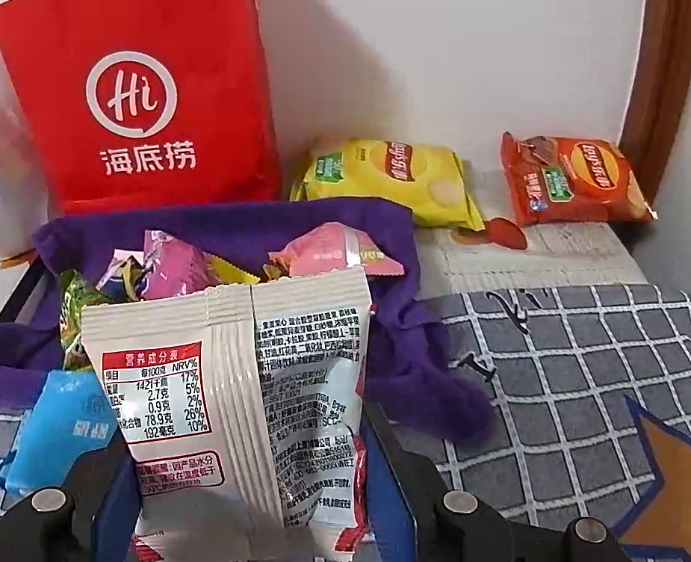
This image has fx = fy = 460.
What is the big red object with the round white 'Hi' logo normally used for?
Carrying purchases or food

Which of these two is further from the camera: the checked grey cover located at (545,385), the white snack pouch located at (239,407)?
checked grey cover

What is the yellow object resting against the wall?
It is a yellow packet of Lay's potato chips.

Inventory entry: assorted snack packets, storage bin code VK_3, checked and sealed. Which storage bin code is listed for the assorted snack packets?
The storage bin code listed is VK_3.

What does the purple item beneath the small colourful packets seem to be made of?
Soft fabric

